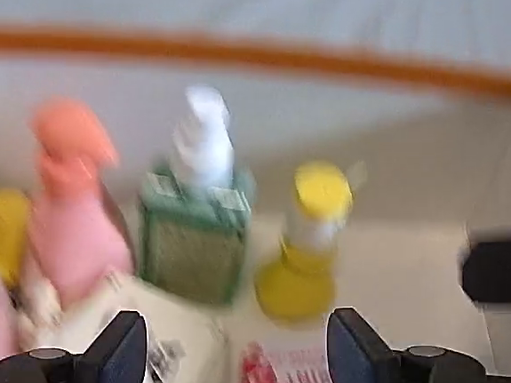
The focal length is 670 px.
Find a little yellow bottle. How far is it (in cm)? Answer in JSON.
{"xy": [298, 281], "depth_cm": 30.6}
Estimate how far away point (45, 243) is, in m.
0.288
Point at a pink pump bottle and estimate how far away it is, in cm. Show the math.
Location: (75, 241)
Endpoints: (77, 301), (85, 106)
Apparent span = √((85 − 77)² + (301 − 106)²) = 195 px
Physical span ≈ 8.7 cm
Depth = focal length × physical span / apparent span = 670 × 8.7 / 195 = 29.9 cm
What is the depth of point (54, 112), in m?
0.287
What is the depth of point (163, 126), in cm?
32.1
